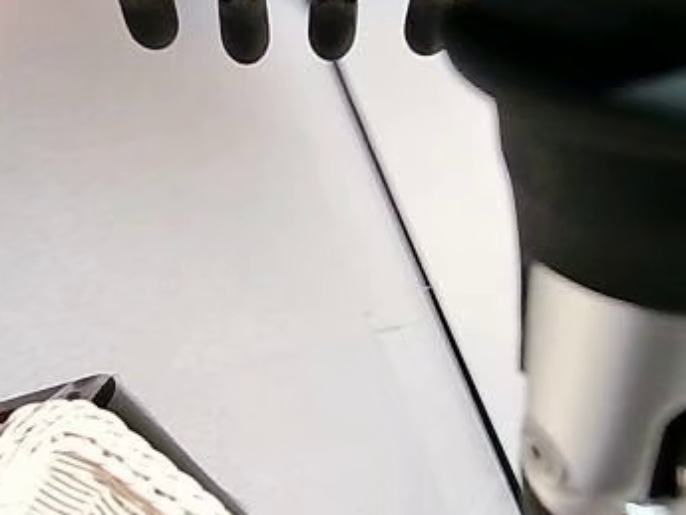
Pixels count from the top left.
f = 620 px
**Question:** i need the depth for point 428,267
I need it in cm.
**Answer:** About 104.1 cm.

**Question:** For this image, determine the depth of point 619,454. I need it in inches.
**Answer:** About 4.2 in.

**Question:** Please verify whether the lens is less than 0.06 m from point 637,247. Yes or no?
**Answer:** No.

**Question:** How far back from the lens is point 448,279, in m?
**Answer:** About 1.043 m.

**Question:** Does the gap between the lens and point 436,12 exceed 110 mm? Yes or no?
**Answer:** Yes.

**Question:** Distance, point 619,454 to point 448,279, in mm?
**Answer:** About 943 mm.

